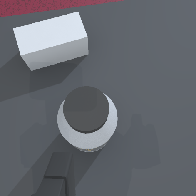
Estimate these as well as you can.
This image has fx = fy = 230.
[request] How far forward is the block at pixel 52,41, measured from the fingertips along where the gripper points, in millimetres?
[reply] 158 millimetres
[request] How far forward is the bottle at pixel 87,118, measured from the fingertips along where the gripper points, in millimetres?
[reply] 47 millimetres
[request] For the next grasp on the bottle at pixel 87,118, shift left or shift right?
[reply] left
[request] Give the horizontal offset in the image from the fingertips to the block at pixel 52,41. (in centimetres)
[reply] left: 7.8 centimetres
